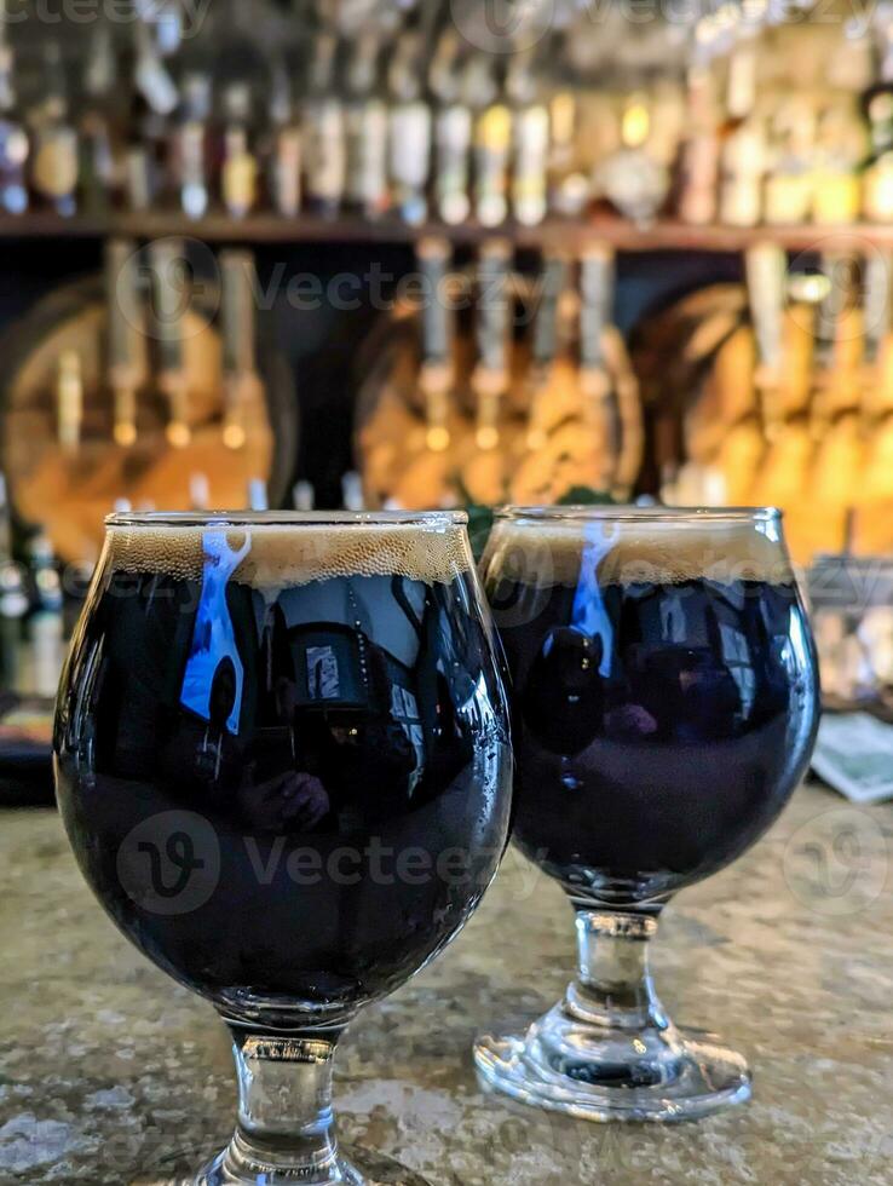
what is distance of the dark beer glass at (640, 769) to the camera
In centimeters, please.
45.2 centimeters.

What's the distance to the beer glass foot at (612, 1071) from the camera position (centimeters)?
46.3 centimeters.

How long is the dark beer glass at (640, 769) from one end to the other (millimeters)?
145 millimeters.

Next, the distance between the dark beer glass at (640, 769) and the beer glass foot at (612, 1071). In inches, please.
2.9 inches.

